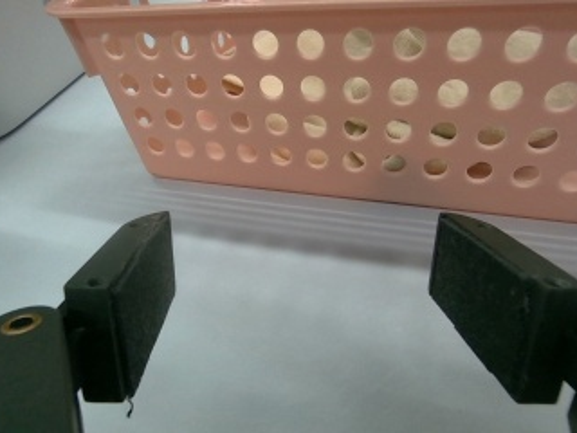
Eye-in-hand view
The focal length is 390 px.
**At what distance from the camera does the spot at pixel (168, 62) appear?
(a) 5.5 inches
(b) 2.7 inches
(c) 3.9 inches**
(a) 5.5 inches

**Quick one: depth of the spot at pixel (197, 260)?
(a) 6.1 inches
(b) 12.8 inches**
(a) 6.1 inches

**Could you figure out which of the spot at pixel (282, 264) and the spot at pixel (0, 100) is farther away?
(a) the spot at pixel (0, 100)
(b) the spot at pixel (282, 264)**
(a) the spot at pixel (0, 100)

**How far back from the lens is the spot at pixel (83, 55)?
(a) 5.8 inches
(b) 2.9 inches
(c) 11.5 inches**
(a) 5.8 inches

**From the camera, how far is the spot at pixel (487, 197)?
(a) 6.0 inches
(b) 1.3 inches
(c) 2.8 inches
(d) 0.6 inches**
(a) 6.0 inches

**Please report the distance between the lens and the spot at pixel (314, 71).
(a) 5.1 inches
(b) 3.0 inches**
(a) 5.1 inches

